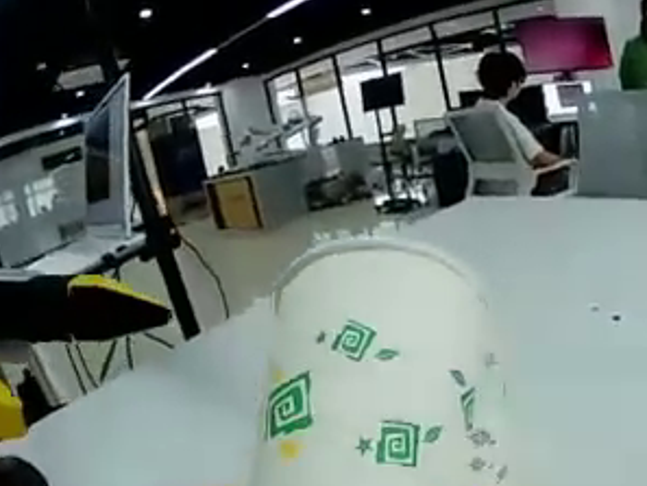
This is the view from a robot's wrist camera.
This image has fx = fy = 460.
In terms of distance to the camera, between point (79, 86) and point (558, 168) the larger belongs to point (79, 86).
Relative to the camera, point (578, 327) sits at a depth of 0.43 m.
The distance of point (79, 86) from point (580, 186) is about 5.44 m.
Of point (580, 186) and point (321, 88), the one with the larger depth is point (321, 88).
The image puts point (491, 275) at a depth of 0.63 m.
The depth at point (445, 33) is 5.10 m.
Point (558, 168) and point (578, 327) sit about 1.80 m from each other.
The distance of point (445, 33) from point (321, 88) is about 1.69 m.
